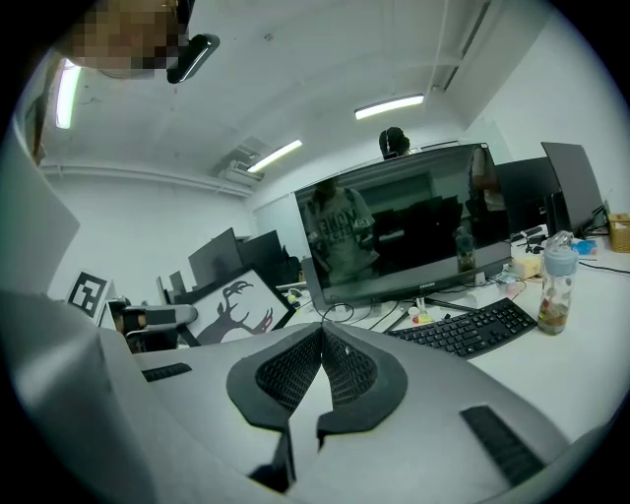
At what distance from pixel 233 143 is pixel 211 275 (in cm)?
309.5

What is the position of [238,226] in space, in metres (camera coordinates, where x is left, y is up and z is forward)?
(2.018, 0.603, 3.363)

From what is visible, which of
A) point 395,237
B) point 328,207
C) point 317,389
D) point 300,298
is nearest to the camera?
point 317,389

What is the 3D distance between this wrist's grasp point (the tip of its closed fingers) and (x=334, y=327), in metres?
0.020

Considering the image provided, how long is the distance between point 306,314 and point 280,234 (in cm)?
304.4

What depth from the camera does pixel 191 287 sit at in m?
2.102

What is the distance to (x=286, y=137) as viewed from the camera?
109.22 inches

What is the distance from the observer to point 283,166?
3169mm

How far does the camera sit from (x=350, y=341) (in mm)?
75

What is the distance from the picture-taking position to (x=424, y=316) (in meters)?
0.355

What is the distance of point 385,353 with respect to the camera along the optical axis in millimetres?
60

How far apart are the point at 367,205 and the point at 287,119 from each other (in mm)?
3201

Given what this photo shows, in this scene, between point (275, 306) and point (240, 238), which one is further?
point (240, 238)

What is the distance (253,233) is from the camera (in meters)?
3.662

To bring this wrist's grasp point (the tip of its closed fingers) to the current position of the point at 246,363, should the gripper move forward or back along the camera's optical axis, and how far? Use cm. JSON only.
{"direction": "back", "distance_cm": 5.4}

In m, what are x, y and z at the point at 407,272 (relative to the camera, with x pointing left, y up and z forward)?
(-0.232, -0.056, 0.365)

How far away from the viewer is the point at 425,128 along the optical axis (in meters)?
2.058

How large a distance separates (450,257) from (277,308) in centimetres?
45.3

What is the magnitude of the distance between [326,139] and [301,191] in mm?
3211

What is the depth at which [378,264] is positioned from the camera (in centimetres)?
38.5

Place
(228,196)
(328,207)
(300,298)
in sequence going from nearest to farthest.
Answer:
1. (328,207)
2. (300,298)
3. (228,196)

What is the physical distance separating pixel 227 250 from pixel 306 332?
646mm

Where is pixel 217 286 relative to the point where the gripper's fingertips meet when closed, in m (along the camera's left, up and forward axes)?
(0.182, -0.012, 0.129)

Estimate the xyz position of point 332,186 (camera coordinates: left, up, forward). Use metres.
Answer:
(-0.032, 0.178, 0.387)

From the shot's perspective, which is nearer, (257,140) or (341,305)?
(341,305)

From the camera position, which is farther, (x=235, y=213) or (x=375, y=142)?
(x=235, y=213)

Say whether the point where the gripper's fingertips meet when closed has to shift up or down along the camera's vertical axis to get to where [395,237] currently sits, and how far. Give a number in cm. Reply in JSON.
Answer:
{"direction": "up", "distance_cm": 8.8}
